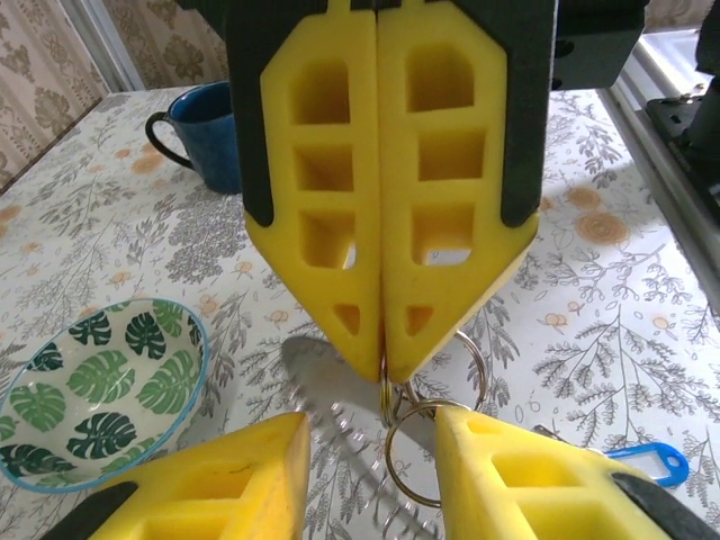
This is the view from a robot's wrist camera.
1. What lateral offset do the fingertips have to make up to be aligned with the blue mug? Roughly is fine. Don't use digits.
fifteen centimetres left
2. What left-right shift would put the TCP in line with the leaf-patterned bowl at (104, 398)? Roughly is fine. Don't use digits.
eighteen centimetres left
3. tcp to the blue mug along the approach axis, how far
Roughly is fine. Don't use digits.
thirty-six centimetres
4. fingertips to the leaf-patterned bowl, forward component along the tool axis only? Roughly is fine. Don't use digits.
sixteen centimetres
